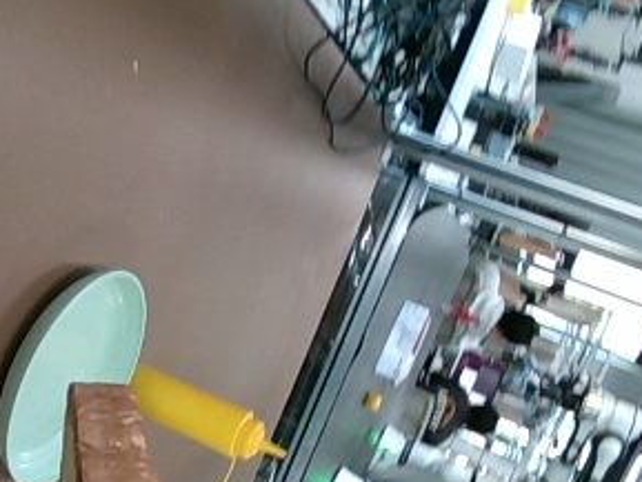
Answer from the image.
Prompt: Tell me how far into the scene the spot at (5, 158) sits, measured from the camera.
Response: From the look of it, the spot at (5, 158) is 549 millimeters from the camera.

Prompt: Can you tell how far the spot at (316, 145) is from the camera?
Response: From the lens, the spot at (316, 145) is about 1238 millimeters away.

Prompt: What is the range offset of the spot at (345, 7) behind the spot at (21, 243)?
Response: The spot at (345, 7) is farther from the camera than the spot at (21, 243) by 514 millimeters.

